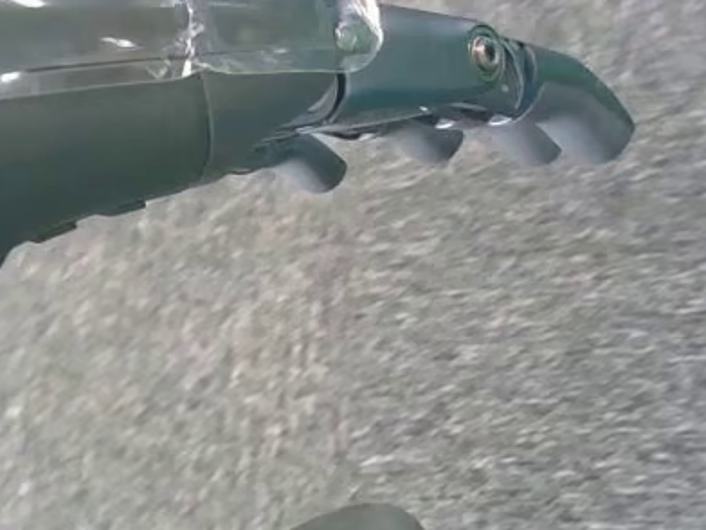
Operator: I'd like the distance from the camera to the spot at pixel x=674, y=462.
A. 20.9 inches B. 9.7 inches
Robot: A
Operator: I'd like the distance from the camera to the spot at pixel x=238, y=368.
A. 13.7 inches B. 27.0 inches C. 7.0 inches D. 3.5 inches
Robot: B
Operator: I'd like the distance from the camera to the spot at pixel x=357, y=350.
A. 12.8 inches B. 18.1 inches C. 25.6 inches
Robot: C
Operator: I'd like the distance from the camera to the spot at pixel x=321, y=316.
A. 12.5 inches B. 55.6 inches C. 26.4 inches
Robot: C
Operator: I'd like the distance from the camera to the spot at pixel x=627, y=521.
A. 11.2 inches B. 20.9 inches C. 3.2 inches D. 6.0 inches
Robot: B
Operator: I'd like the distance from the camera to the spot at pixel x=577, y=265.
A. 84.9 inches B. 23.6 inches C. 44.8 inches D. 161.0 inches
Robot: B
